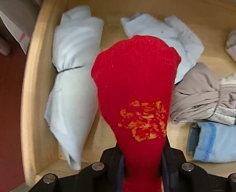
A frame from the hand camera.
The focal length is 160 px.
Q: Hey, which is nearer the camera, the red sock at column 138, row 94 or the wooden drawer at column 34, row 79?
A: The red sock, it seems.
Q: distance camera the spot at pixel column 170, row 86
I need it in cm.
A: The camera is 9.9 cm from the spot at pixel column 170, row 86.
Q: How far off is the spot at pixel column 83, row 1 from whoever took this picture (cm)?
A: Roughly 22.0 cm from the viewpoint.
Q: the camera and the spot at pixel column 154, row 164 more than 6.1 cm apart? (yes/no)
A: Yes
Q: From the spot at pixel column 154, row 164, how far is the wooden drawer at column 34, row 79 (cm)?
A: ~12.9 cm
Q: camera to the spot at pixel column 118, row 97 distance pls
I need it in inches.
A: The camera is 3.7 in from the spot at pixel column 118, row 97.
